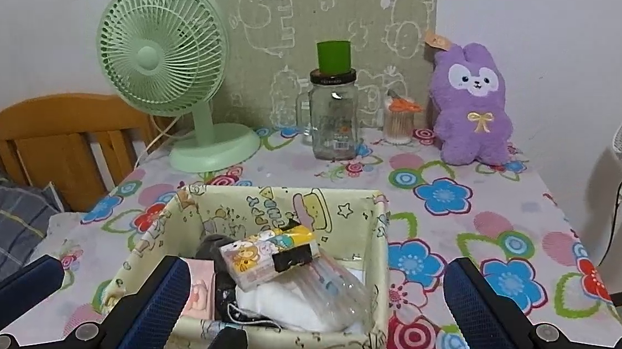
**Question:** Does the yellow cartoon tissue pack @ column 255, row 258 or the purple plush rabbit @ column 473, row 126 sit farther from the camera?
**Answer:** the purple plush rabbit

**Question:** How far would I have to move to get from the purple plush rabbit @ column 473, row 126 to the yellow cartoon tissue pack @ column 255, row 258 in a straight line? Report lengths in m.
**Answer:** approximately 0.403 meters

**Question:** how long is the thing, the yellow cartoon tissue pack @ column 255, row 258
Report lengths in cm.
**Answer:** approximately 7.5 centimeters

